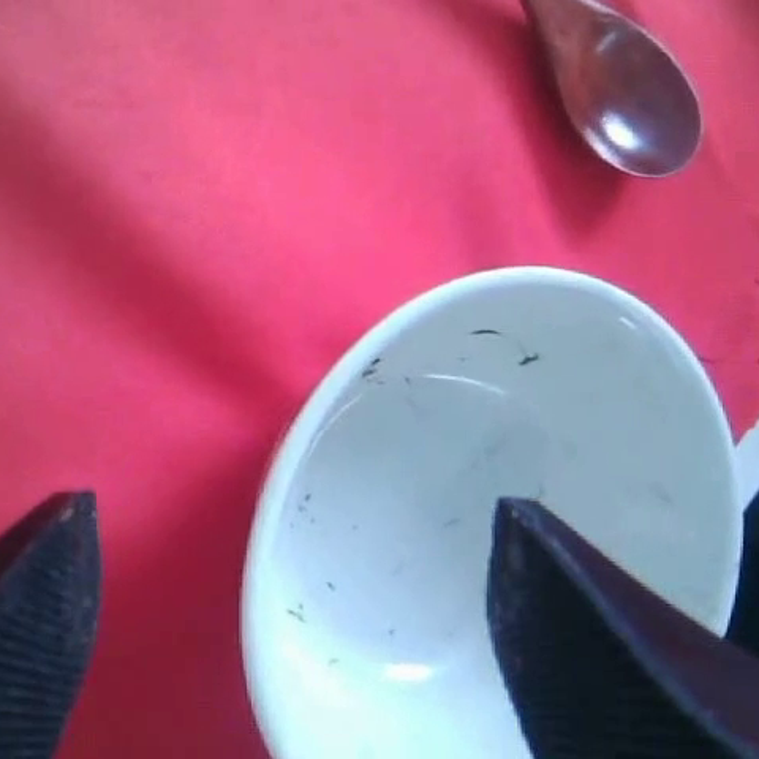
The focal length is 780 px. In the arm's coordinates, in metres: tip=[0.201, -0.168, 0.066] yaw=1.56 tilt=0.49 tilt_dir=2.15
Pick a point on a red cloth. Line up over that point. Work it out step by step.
Red cloth: pixel (30, 237)
Where the gripper would land: (258, 513)
Gap right in the picture ≈ -0.032 m
Gap up in the picture ≈ 0.050 m
Picture right, in the arm's axes = (cos(yaw), sin(yaw)) = (cos(1.56), sin(1.56)) = (0.011, 1.000)
Picture up, in the arm's axes = (-sin(yaw), cos(yaw)) = (-1.000, 0.011)
Move = gap right × picture right + gap up × picture up = -0.032 × (0.011, 1.000) + 0.050 × (-1.000, 0.011) = (-0.050, -0.031) m
Goal = tip + move = (0.201, -0.168) + (-0.050, -0.031) = (0.151, -0.199) m
Distance to move = √((-0.050)² + (-0.031)²) = 0.059 m
Lined up before the move (within 0.02 m)? 0.059 ≥ 0.02, so no
